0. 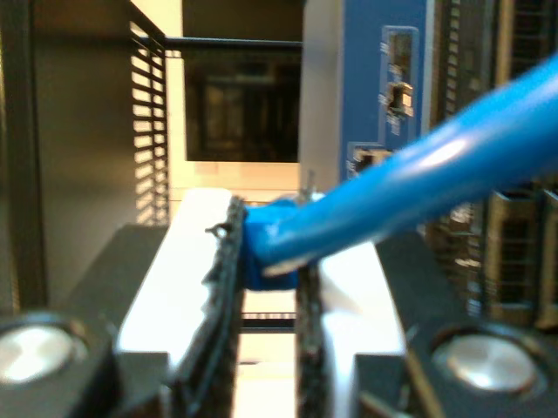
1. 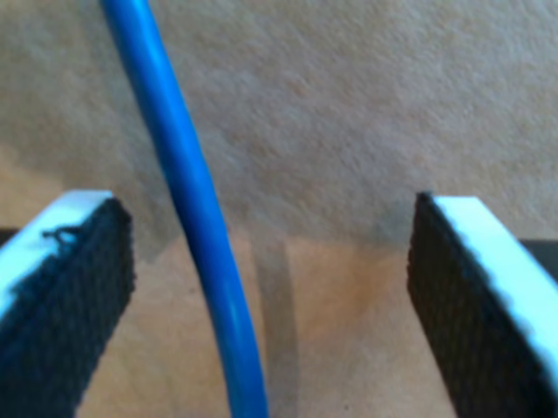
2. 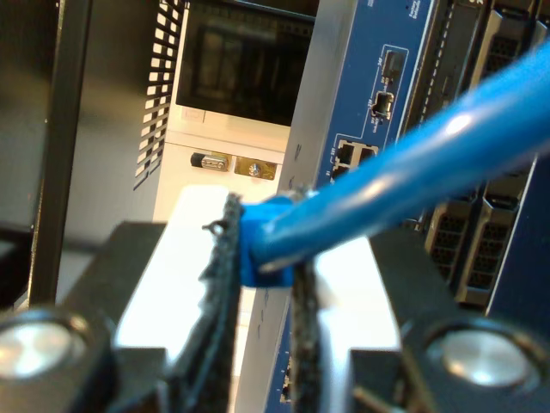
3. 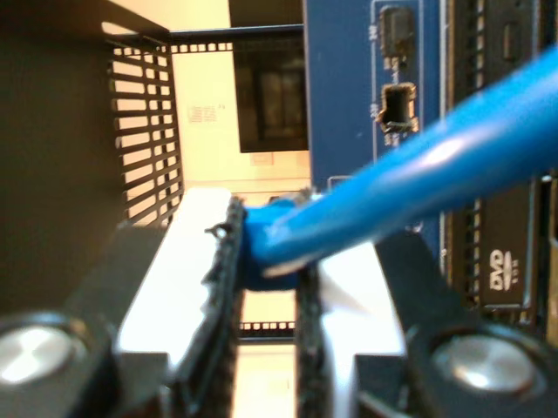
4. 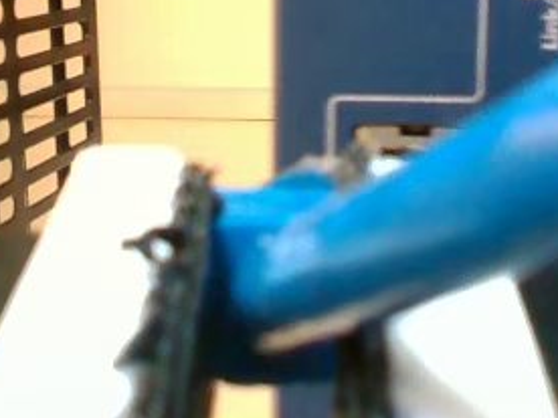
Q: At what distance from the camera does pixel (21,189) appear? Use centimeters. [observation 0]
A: 26.2cm
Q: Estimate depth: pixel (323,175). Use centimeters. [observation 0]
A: 32.8cm
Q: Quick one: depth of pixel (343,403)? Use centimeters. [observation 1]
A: 10.9cm
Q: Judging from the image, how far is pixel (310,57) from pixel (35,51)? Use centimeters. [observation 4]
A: 35.7cm
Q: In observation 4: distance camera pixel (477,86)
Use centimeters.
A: 12.8cm
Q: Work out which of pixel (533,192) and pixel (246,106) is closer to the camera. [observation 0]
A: pixel (533,192)
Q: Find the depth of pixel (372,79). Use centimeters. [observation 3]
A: 17.5cm
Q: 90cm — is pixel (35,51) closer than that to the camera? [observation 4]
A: yes
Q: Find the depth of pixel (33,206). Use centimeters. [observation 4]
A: 47.6cm
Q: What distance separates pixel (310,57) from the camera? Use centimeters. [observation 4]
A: 13.1cm
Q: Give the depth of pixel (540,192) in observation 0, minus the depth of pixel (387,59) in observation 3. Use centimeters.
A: 9.8cm
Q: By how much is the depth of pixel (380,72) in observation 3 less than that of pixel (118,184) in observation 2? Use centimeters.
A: 27.7cm
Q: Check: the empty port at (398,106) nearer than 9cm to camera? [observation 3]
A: no
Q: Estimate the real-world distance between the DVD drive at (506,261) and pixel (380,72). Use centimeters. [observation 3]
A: 7.4cm
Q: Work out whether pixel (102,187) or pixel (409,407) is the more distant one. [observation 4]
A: pixel (102,187)
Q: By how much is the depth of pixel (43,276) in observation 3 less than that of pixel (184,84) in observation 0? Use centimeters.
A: 233.4cm
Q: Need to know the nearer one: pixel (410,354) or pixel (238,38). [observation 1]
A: pixel (238,38)
